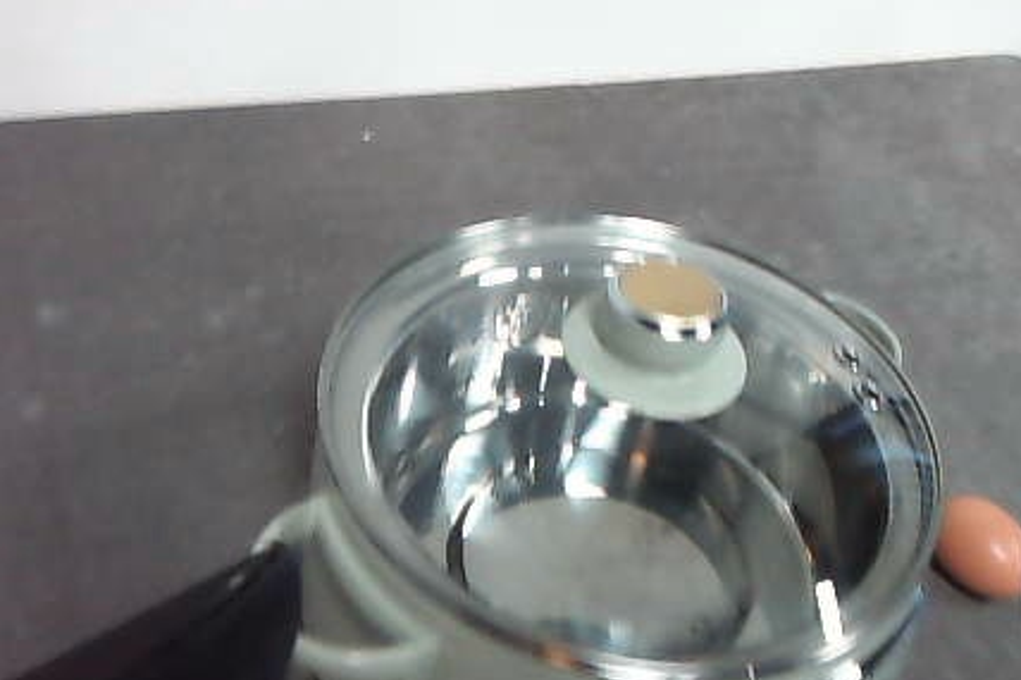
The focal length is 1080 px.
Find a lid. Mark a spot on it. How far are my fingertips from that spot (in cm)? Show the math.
Where the fingertips would meet: pixel (663, 573), depth ~ 13.3 cm
Lid: pixel (628, 447), depth ~ 50.7 cm
Ahead = object depth - fingertip depth = 50.7 - 13.3 = 37.4 cm
Right of the fingertips ~ -1.7 cm
Down from the fingertips ~ 1.7 cm
Distance = sqrt(ahead**2 + right**2 + down**2) = sqrt(37.4**2 + (-1.7)**2 + 1.7**2) = 37.5 cm
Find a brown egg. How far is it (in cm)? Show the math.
Location: (984, 542)
Edges: (975, 592), (994, 503)
Apparent size = sqrt((994 - 975)**2 + (592 - 503)**2) = 91 px
Physical size ~ 4.7 cm
Depth = focal length * physical size / apparent size = 1080 * 4.7 / 91 = 55.8 cm
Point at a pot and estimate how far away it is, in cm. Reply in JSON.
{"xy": [616, 521], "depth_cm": 51.9}
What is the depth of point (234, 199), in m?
0.684
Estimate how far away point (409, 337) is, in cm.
43.2
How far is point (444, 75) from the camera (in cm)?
83.8
